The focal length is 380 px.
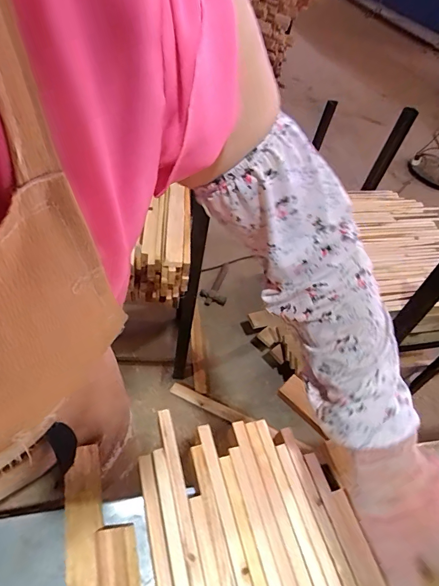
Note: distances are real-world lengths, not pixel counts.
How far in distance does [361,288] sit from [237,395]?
1.115m

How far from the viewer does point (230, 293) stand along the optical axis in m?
1.554

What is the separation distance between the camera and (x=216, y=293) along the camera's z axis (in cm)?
156.6

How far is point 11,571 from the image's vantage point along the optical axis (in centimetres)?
39.8

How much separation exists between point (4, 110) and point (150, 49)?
0.069m

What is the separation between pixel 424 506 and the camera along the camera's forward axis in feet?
0.958

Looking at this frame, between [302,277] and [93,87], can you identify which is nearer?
[93,87]

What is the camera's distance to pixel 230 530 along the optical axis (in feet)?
1.346

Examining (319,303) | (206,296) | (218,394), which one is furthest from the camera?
(206,296)

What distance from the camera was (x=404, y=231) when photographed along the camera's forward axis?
1.214 metres

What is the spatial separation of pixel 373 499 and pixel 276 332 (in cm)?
101.2

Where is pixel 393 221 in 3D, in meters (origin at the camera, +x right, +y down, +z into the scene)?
(0.579, -0.238, 1.256)

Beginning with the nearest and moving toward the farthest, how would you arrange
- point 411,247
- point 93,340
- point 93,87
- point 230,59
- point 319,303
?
1. point 93,87
2. point 230,59
3. point 93,340
4. point 319,303
5. point 411,247

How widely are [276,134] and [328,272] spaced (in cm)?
12.3

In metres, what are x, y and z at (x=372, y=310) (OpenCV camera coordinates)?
(0.132, 0.015, 0.325)

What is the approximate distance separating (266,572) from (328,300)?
11.52 inches

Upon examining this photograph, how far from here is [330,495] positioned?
444 millimetres

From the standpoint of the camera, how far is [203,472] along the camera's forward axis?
444 millimetres

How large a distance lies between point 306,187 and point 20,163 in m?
0.201

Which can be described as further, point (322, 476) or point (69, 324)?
point (322, 476)

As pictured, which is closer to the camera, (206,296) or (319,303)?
(319,303)

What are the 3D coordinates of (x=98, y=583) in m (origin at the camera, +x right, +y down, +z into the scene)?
(-0.122, 0.291, 0.379)

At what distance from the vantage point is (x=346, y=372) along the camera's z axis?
1.069ft
